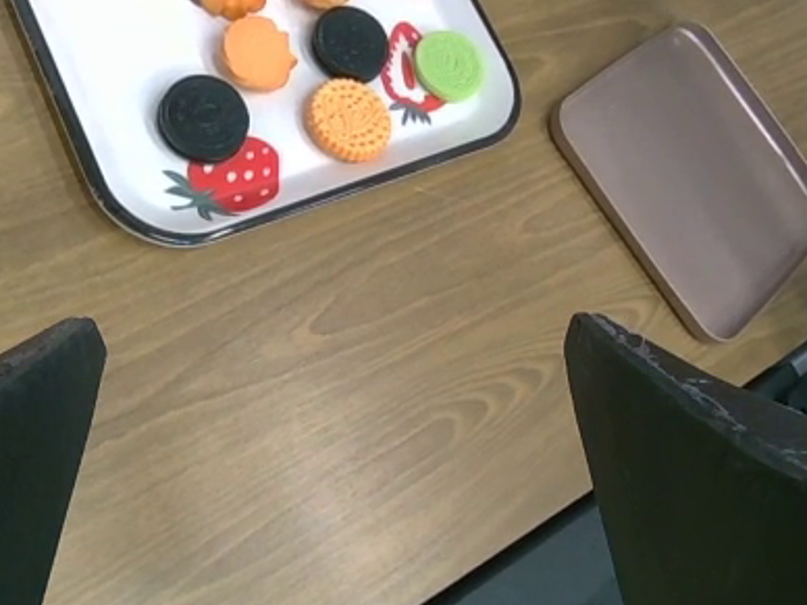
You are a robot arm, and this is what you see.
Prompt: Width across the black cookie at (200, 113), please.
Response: 4.4 cm

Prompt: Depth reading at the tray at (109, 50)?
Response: 41.4 cm

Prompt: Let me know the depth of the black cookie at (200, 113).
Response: 41.0 cm

